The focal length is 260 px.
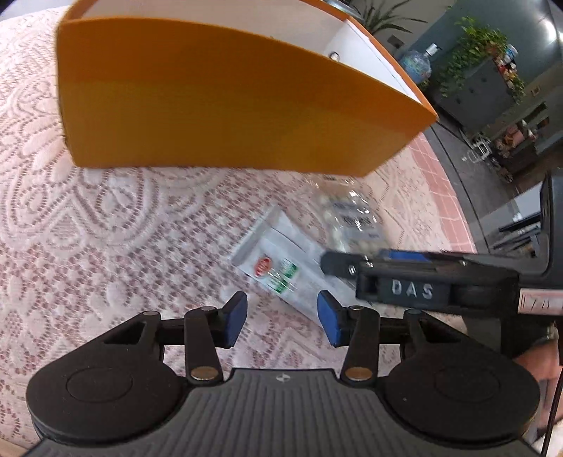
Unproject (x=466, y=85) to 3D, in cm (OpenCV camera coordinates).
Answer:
(186.6, -151.8, 184.5)

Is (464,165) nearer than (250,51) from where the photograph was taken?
No

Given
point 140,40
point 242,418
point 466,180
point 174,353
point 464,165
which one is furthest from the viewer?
point 464,165

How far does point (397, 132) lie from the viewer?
0.706 ft

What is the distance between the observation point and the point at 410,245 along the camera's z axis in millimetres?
290

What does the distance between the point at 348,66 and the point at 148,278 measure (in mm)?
181

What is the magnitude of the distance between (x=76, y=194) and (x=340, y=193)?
0.783 feet

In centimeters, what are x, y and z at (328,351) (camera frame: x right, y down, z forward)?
(3.6, 9.1, 18.7)

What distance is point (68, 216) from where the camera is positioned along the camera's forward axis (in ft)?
0.438

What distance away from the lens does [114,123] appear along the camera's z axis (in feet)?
0.405

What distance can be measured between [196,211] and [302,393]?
15.5cm

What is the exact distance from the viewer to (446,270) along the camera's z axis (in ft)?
0.409

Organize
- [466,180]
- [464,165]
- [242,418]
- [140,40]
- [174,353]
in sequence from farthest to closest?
1. [464,165]
2. [466,180]
3. [174,353]
4. [140,40]
5. [242,418]

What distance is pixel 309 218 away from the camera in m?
0.231

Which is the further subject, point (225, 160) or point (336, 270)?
point (225, 160)

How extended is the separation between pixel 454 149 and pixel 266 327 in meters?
2.669

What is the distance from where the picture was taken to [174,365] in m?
0.134

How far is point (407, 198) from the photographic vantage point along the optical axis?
12.83 inches

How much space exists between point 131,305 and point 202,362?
0.333 feet

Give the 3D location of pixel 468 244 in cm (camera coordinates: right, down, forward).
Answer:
(34.0, 1.7, 39.1)

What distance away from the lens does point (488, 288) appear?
4.04 inches

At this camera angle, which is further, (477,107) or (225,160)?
(477,107)

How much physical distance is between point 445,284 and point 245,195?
0.158 metres
